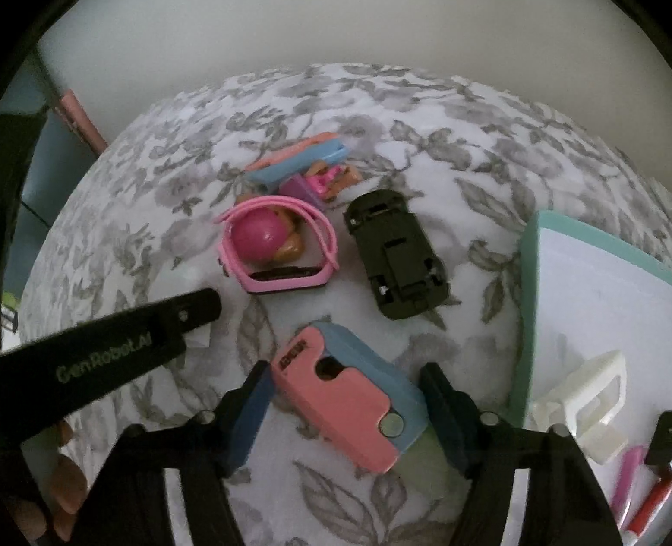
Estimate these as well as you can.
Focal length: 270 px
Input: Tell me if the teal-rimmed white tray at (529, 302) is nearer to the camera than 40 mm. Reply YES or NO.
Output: NO
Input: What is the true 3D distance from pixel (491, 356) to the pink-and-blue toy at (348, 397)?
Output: 77 mm
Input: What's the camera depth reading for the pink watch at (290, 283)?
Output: 135 mm
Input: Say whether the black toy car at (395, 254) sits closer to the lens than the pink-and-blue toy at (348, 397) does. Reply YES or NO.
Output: NO
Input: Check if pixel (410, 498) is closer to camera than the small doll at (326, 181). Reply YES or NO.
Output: YES
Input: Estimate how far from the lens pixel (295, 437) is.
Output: 115 mm
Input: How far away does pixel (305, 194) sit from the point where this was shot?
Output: 145 mm
